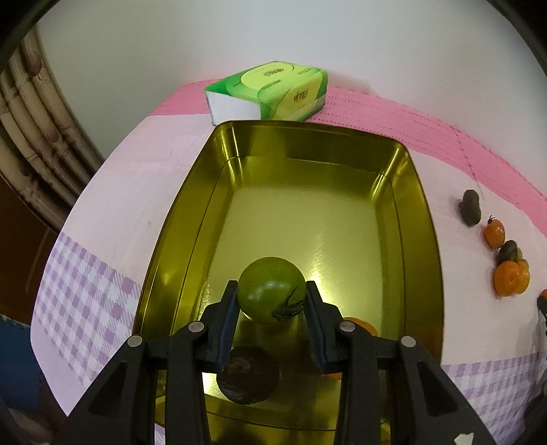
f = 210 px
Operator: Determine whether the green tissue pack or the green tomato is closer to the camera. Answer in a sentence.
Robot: Looking at the green tissue pack and the green tomato, what sits nearer the lens is the green tomato.
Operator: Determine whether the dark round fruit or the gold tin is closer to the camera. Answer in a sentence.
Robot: Looking at the dark round fruit and the gold tin, what sits nearer the lens is the dark round fruit.
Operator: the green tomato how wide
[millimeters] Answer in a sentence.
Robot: The width of the green tomato is 35 millimeters.
